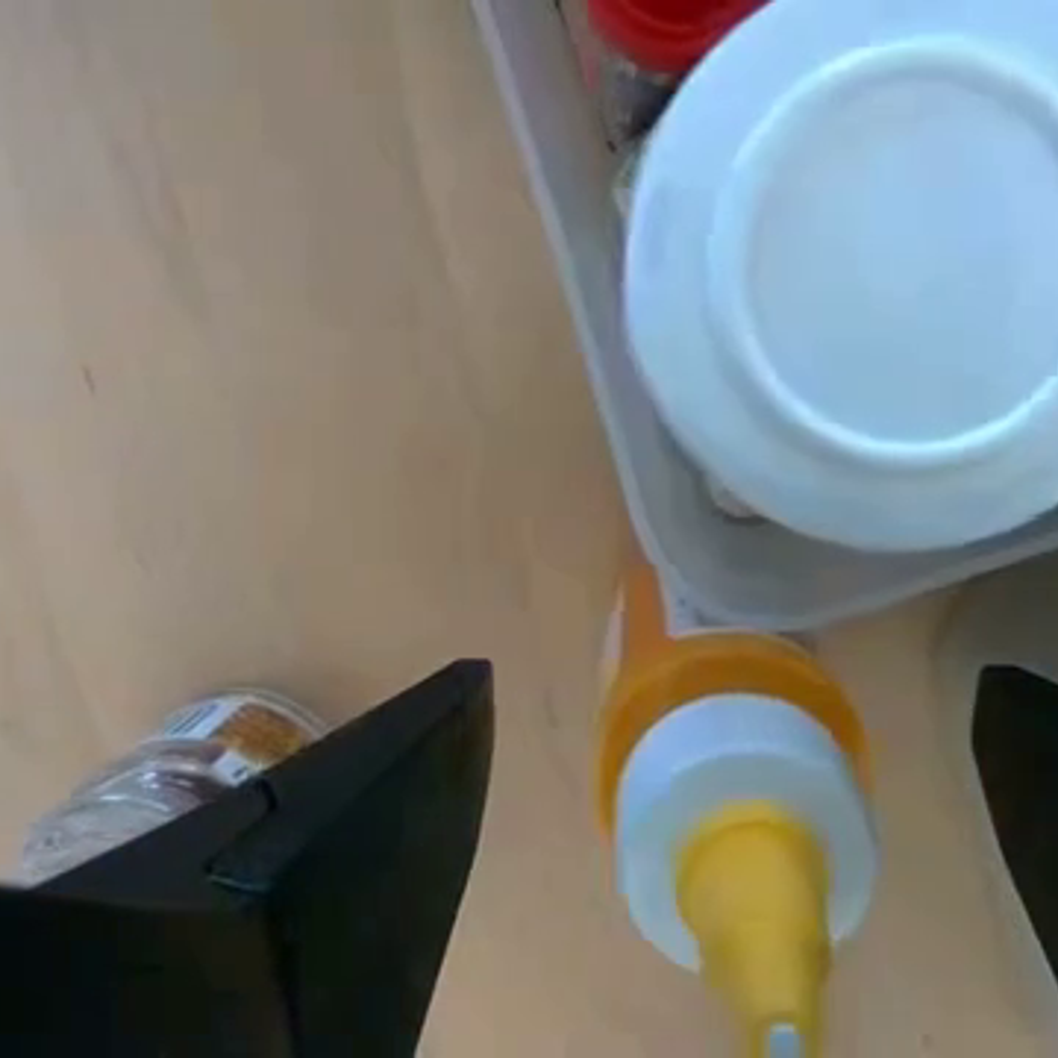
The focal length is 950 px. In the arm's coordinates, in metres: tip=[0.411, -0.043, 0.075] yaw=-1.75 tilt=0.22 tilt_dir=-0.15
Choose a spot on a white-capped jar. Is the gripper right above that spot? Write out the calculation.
White-capped jar: pixel (912, 263)
Spot straight below the gripper: (731, 704)
Gap right in the image ≈ 0.012 m
Gap up in the image ≈ 0.045 m
Image right, in the arm's axes = (cos(yaw), sin(yaw)) = (cos(-1.75), sin(-1.75)) = (-0.178, -0.984)
Image up, in the arm's axes = (-sin(yaw), cos(yaw)) = (0.984, -0.178)
Move = gap right · image right + gap up · image up = 0.012 · (-0.178, -0.984) + 0.045 · (0.984, -0.178) = (0.042, -0.020) m
Target = tip + move = (0.411, -0.043) + (0.042, -0.020) = (0.453, -0.063) m
Distance to move = √(0.042² + (-0.020)²) = 0.047 m
Lined up (within 0.02 m)? 0.047 ≥ 0.02, so no
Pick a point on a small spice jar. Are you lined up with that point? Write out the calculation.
Small spice jar: pixel (174, 777)
Spot straight below the gripper: (731, 704)
Gap right in the image ≈ -0.087 m
Gap up in the image ≈ -0.024 m
Image right, in the arm's axes = (cos(yaw), sin(yaw)) = (cos(-1.75), sin(-1.75)) = (-0.178, -0.984)
Image up, in the arm's axes = (-sin(yaw), cos(yaw)) = (0.984, -0.178)
Move = gap right · image right + gap up · image up = -0.087 · (-0.178, -0.984) + (-0.024) · (0.984, -0.178) = (-0.008, 0.090) m
Target = tip + move = (0.411, -0.043) + (-0.008, 0.090) = (0.403, 0.047) m
Distance to move = √((-0.008)² + 0.090²) = 0.090 m
Lined up (within 0.02 m)? 0.090 ≥ 0.02, so no
